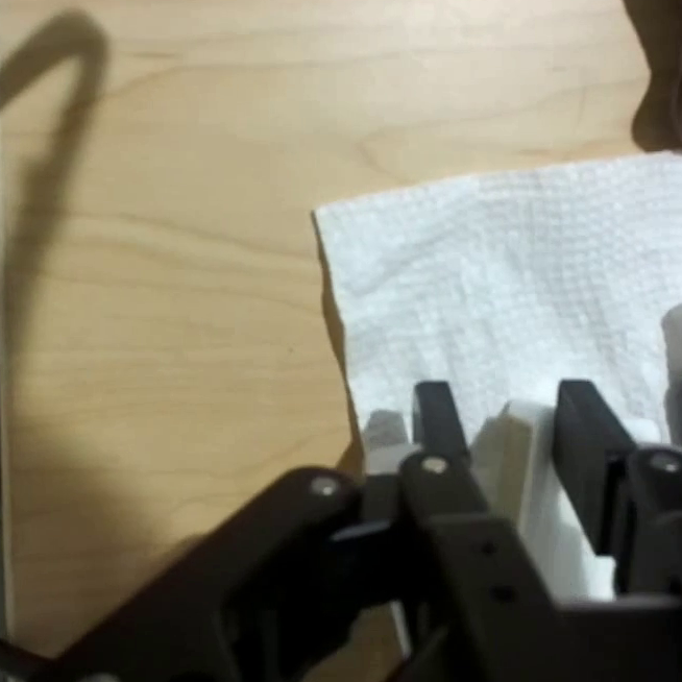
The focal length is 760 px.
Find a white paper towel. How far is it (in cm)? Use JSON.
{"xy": [516, 274], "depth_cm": 18.9}
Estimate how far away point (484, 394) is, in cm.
18.9
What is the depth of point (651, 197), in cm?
19.2
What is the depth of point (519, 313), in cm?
18.9
